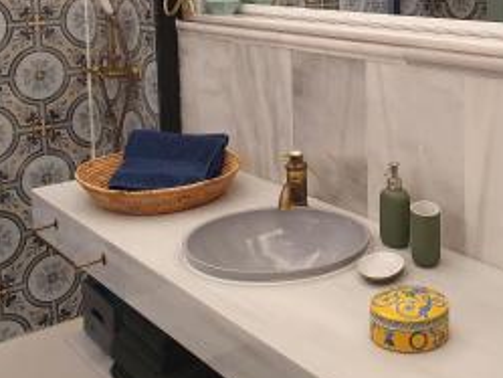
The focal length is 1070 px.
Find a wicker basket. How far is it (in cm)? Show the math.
Pixel: (152, 199)
Edge pixels: (75, 178), (227, 189)
Size in pixels = √((227 - 75)² + (189 - 178)²) = 152 px
True size ≈ 32.6 cm
Depth = focal length · true size / size in pixels = 1070 · 32.6 / 152 = 229.5 cm
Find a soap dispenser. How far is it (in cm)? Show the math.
Pixel: (394, 211)
Edge pixels: (394, 164), (396, 247)
Size in pixels = √((396 - 394)² + (247 - 164)²) = 83 px
True size ≈ 15.9 cm
Depth = focal length · true size / size in pixels = 1070 · 15.9 / 83 = 205.0 cm
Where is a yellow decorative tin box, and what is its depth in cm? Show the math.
Pixel: (411, 320)
Edge pixels: (370, 318), (449, 320)
Size in pixels = √((449 - 370)² + (320 - 318)²) = 79 px
True size ≈ 12.5 cm
Depth = focal length · true size / size in pixels = 1070 · 12.5 / 79 = 169.3 cm
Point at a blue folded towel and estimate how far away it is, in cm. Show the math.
Pixel: (168, 160)
Edge pixels: (110, 178), (225, 148)
Size in pixels = √((225 - 110)² + (178 - 148)²) = 119 px
True size ≈ 26.7 cm
Depth = focal length · true size / size in pixels = 1070 · 26.7 / 119 = 240.1 cm
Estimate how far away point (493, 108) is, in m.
1.95
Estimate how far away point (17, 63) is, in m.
3.12
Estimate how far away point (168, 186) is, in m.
2.33
